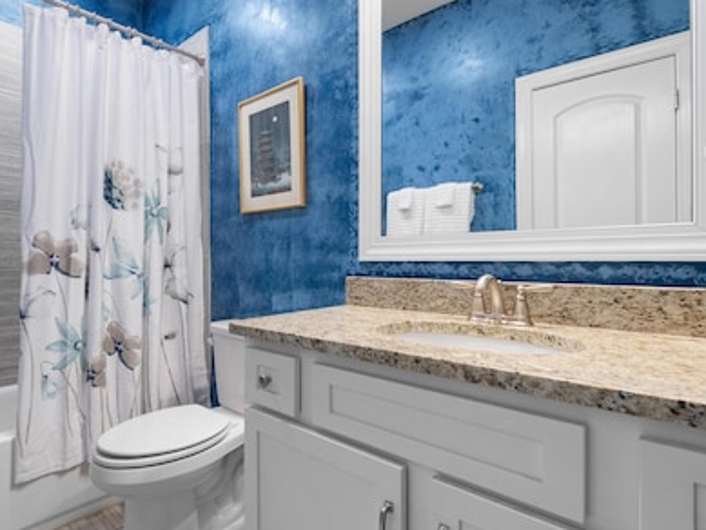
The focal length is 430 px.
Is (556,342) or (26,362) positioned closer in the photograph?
(556,342)

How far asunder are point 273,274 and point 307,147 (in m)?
0.54

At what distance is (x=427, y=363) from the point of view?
74 cm

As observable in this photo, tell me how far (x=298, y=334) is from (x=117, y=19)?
240 centimetres

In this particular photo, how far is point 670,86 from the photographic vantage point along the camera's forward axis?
1.03 metres

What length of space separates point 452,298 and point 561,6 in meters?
0.78

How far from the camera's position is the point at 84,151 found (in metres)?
1.54

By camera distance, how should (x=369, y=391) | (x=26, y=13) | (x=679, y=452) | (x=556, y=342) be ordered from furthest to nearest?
(x=26, y=13), (x=556, y=342), (x=369, y=391), (x=679, y=452)

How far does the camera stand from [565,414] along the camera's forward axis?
0.66m

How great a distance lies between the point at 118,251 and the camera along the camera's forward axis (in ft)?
5.36

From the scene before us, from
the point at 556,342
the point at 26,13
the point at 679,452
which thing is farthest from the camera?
the point at 26,13

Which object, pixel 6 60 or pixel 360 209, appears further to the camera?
pixel 6 60

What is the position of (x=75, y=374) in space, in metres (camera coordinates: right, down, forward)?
(-1.08, 0.42, 1.51)

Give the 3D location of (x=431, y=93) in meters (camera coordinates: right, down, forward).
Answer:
(0.22, -0.52, 1.35)

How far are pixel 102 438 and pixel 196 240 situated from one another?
3.16ft

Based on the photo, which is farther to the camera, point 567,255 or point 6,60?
point 6,60

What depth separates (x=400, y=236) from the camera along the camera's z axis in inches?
55.1

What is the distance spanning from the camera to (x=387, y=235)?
142 centimetres

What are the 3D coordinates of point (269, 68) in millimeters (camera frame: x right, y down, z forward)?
(-367, -826, 1756)

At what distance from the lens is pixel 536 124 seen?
118 cm

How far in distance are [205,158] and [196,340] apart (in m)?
0.90

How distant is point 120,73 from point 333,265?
122 centimetres

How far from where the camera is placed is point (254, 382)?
1.04 m
